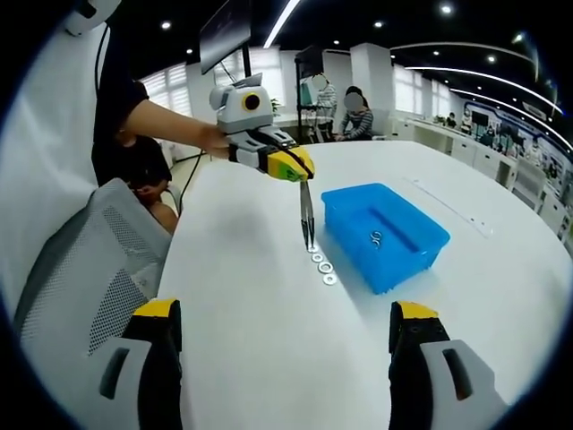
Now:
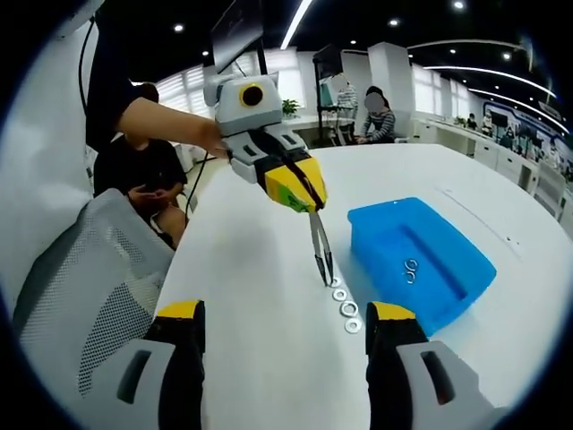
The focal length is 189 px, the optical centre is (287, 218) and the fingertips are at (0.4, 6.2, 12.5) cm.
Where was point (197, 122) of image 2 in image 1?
[198, 124]
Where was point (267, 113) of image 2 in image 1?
[262, 116]
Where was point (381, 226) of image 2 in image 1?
[351, 205]
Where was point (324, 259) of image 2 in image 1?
[308, 224]
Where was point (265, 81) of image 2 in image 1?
[261, 90]
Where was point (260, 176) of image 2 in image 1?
[262, 159]
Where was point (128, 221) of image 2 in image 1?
[131, 209]
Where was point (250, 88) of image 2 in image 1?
[250, 96]
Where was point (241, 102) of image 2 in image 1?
[243, 107]
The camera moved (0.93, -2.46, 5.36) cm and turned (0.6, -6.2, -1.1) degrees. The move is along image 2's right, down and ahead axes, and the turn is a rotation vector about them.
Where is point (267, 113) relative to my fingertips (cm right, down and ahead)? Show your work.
Match in image 1: (262, 116)
Lens distortion: too large to triangulate
Estimated depth ≈ 18.8 cm
Right of the camera ≈ -2.3 cm
Down from the camera ≈ -11.8 cm
Offset = (right, down, depth) − fingertips = (-2.3, -11.8, 18.8) − (0.4, 6.2, 12.5) = (-2.7, -18.0, 6.3) cm
If I closed now, would that point be between the fingertips? no
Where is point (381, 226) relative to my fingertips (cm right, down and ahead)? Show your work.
Match in image 1: (351, 205)
Lens distortion: small
Without the rotation = (351, 205) rotated by (-0.6, 6.2, 1.1) degrees = (375, 208)
Disparity in y = 208 − 226 = -18 px
Pixels from centre = 208 − 218 = -10 px
Depth = (focal length × move down − pixels from centre × move ahead) ÷ disparity = (189 × (-2.46) − (-10) × 5.36) ÷ (-18) = (-464.94 − (-53.6)) ÷ (-18) = -411.34 ÷ (-18) = 22.9 cm
Right of the camera ≈ 12.6 cm
Down from the camera ≈ 1.0 cm
Offset = (right, down, depth) − fingertips = (12.6, 1.0, 22.9) − (0.4, 6.2, 12.5) = (12.2, -5.2, 10.4) cm
If I closed now, would that point be between the fingertips? no
